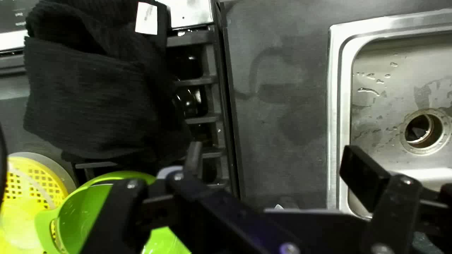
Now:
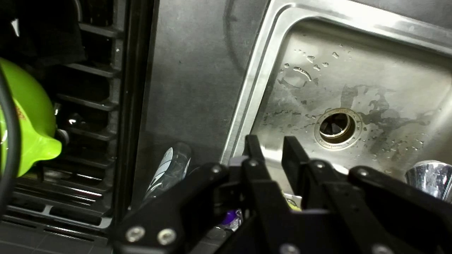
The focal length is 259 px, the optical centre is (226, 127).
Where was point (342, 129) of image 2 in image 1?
[427, 130]
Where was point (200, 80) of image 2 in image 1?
[286, 131]
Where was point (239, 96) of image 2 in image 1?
[327, 133]
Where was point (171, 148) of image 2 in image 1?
[277, 205]
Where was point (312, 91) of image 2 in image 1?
[384, 105]
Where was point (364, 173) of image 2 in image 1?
on the gripper
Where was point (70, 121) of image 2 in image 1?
hidden
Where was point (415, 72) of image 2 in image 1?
out of view
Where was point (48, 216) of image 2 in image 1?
out of view
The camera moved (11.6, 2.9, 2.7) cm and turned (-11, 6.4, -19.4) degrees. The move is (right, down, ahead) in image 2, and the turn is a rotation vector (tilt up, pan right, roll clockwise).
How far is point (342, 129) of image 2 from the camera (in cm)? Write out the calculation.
Same point in image 1: (427, 130)
Lens distortion: small
With the camera's turn undone = (427, 130) rotated by (11, -6.4, 19.4) degrees = (380, 140)
Parallax in x = 380 − 342 = 38 px
Pixels from centre = 380 − 226 = 154 px
Depth = (focal length × move right − pixels from centre × move ahead) / parallax = (259 × 11.6 − 154 × 2.7) / 38 = (3004.4 − 415.8) / 38 = 2588.6 / 38 = 68.1 cm
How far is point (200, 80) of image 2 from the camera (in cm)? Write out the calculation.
Same point in image 1: (286, 131)
Lens distortion: small
With the camera's turn undone = (286, 131) rotated by (11, -6.4, 19.4) degrees = (261, 97)
Parallax in x = 261 − 200 = 61 px
Pixels from centre = 261 − 226 = 35 px
Depth = (focal length × move right − pixels from centre × move ahead) / parallax = (259 × 11.6 − 35 × 2.7) / 61 = (3004.4 − 94.5) / 61 = 2909.9 / 61 = 47.7 cm
